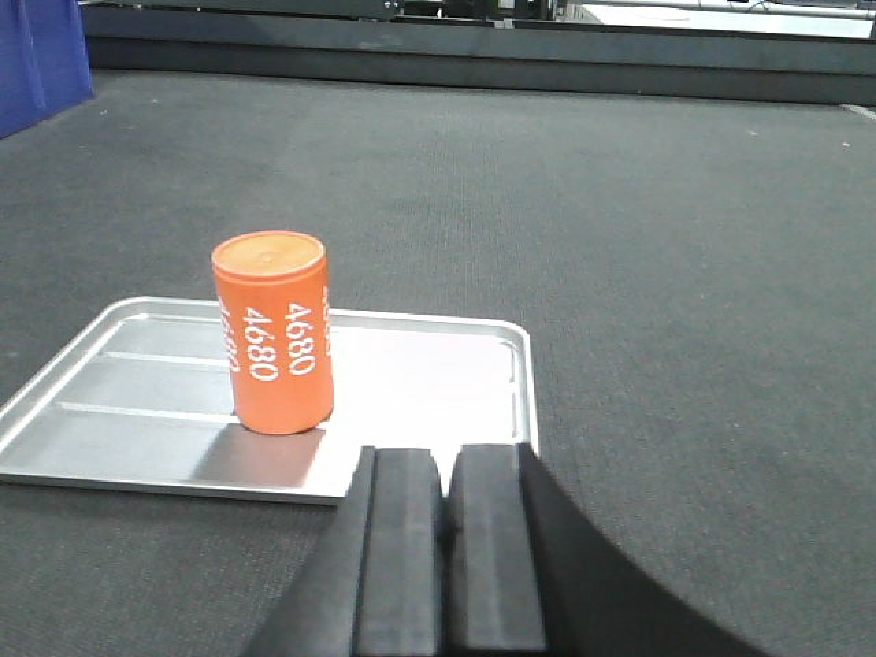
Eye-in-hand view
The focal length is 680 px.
Input: Length of the capacitor?
Output: 9.0cm
Input: Which one is less deep in the scene, the capacitor or the silver tray?
Output: the capacitor
Input: check: width of the capacitor < 3cm? Return a boolean.
Output: false
Input: Please compute the straight-line distance between the capacitor and the silver tray.
Output: 8.7cm
